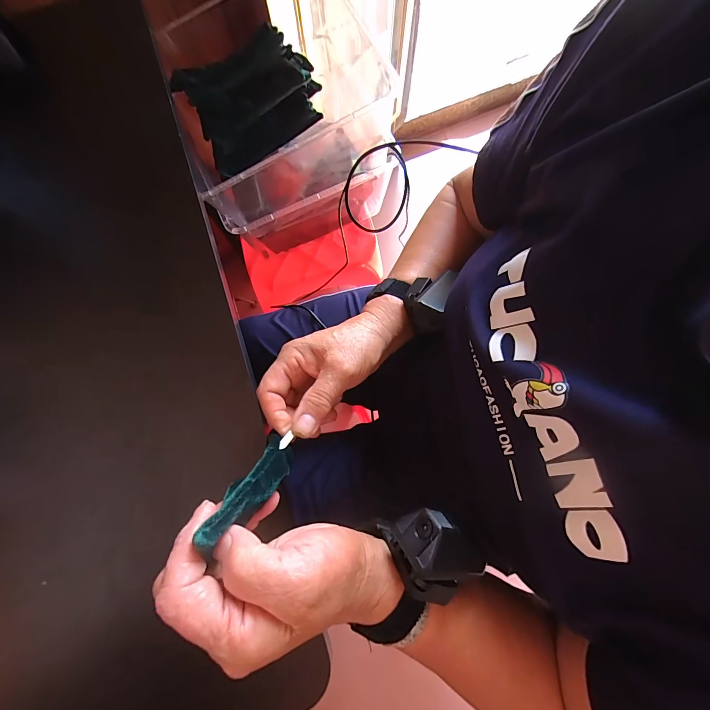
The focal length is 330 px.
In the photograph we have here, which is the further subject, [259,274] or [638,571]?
[259,274]

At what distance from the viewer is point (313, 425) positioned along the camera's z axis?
248 millimetres

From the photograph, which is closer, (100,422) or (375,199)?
(100,422)

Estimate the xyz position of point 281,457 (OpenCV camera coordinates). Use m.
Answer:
(-0.049, 0.068, 0.221)

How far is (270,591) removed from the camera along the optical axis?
149mm

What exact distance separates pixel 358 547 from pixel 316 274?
0.54 m

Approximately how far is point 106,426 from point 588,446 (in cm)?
61.9

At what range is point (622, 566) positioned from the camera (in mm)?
161

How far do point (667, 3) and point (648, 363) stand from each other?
15.1 cm

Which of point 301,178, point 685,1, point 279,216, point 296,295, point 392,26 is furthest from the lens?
point 392,26

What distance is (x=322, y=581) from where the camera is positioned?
0.16 meters

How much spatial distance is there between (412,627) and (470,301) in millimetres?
207

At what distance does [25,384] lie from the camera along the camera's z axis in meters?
0.46

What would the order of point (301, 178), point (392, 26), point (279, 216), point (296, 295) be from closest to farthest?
1. point (279, 216)
2. point (301, 178)
3. point (296, 295)
4. point (392, 26)

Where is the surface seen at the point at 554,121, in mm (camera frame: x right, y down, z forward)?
(111, -129, 185)

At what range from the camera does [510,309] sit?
205 mm

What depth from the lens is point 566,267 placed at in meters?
0.18

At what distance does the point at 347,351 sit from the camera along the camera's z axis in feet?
0.87

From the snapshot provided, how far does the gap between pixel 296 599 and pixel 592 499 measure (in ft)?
0.51

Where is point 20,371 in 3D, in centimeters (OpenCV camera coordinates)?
(-45.2, 2.2, 45.1)

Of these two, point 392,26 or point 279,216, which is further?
point 392,26

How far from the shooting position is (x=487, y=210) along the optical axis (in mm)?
275

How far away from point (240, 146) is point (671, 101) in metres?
0.58
